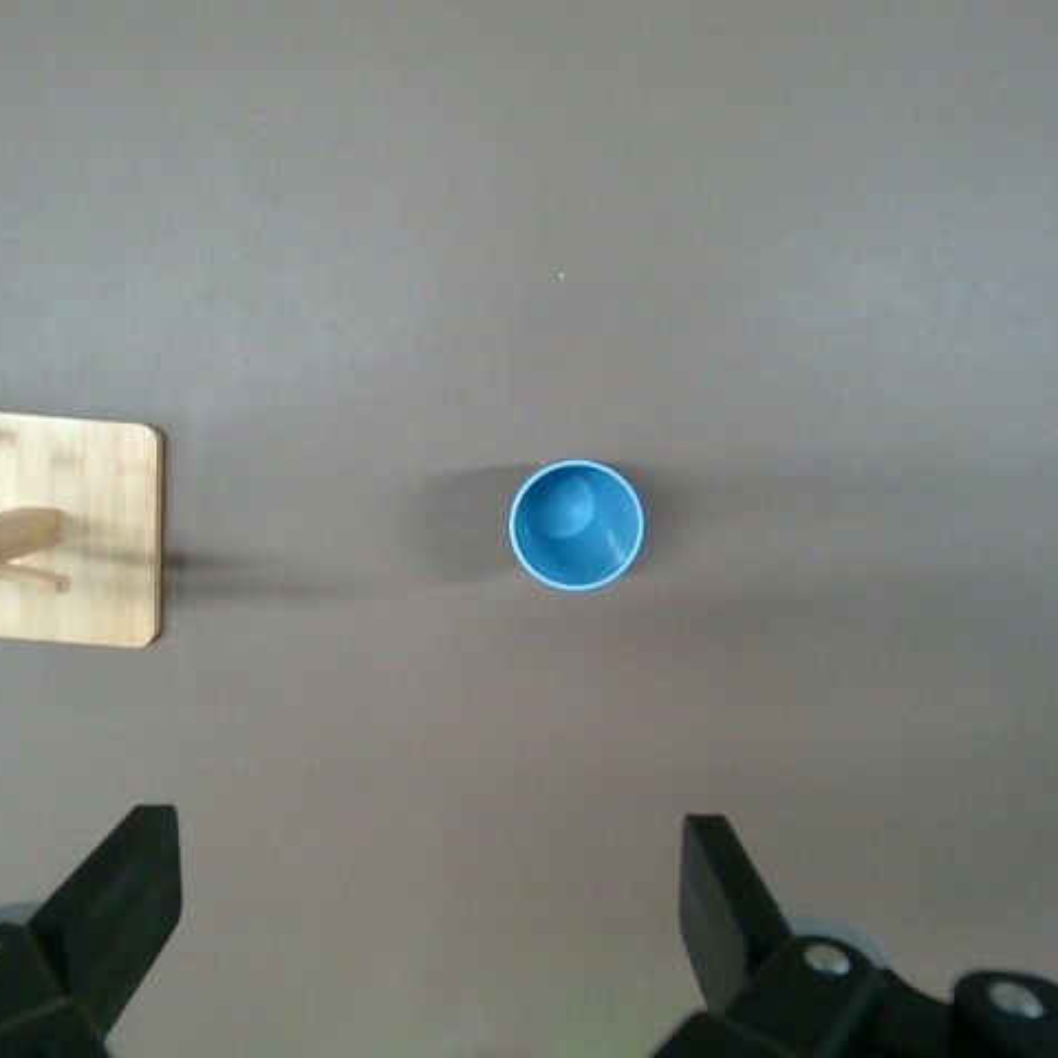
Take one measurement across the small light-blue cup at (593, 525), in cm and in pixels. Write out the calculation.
Actual span ≈ 9.0 cm
Edges: (510, 525), (642, 525)
Span in the image = 642 − 510 = 132 px
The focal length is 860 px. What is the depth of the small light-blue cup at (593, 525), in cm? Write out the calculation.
Distance from the camera = focal length × actual span / span in the image = 860 × 9.0 / 132 = 58.6 cm
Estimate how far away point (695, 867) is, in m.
0.141
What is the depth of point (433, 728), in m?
0.637
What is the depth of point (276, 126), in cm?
56.6
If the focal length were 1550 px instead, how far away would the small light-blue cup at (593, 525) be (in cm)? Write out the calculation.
Distance from the camera = focal length × actual span / span in the image = 1550 × 9.0 / 132 = 105.7 cm
